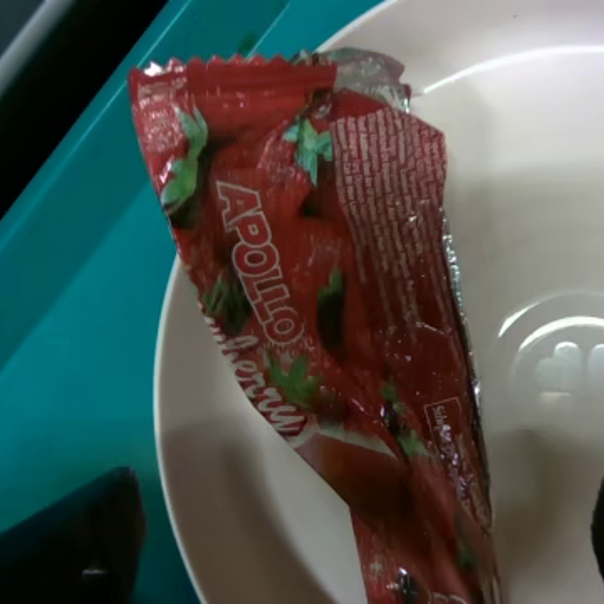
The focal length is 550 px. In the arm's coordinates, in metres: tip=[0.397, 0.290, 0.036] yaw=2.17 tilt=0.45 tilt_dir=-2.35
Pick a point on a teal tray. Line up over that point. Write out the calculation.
Teal tray: at (4, 411)
Where the gripper would land: (369, 482)
Offset right in the image ≈ -0.103 m
Offset up in the image ≈ 0.004 m
Image right, in the arm's axes = (cos(yaw), sin(yaw)) = (cos(2.17), sin(2.17)) = (-0.564, 0.826)
Image up, in the arm's axes = (-sin(yaw), cos(yaw)) = (-0.826, -0.564)
Move = offset right × image right + offset up × image up = -0.103 × (-0.564, 0.826) + 0.004 × (-0.826, -0.564) = (0.055, -0.087) m
New position = tip + move = (0.397, 0.290) + (0.055, -0.087) = (0.452, 0.203) m
Distance to move = √(0.055² + (-0.087)²) = 0.103 m
Lined up already (within 0.02 m)? 0.103 ≥ 0.02, so no
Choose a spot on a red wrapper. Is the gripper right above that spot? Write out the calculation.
Red wrapper: at (297, 170)
Where the gripper would land: (369, 482)
Offset right in the image ≈ -0.012 m
Offset up in the image ≈ 0.058 m
Image right, in the arm's axes = (cos(yaw), sin(yaw)) = (cos(2.17), sin(2.17)) = (-0.564, 0.826)
Image up, in the arm's axes = (-sin(yaw), cos(yaw)) = (-0.826, -0.564)
Move = offset right × image right + offset up × image up = -0.012 × (-0.564, 0.826) + 0.058 × (-0.826, -0.564) = (-0.041, -0.043) m
New position = tip + move = (0.397, 0.290) + (-0.041, -0.043) = (0.356, 0.247) m
Distance to move = √((-0.041)² + (-0.043)²) = 0.059 m
Lined up (within 0.02 m)? 0.059 ≥ 0.02, so no
